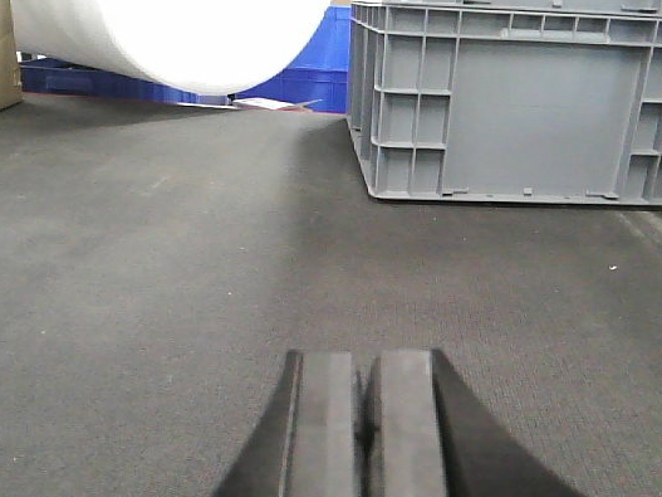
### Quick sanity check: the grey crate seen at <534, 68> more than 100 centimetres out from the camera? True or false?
false

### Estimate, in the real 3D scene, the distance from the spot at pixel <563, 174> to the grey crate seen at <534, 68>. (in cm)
13.6 centimetres

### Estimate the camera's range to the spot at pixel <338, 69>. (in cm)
159.0 centimetres

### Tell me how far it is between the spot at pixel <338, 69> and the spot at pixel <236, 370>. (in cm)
128.8 centimetres

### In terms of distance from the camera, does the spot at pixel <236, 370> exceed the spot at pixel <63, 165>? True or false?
false

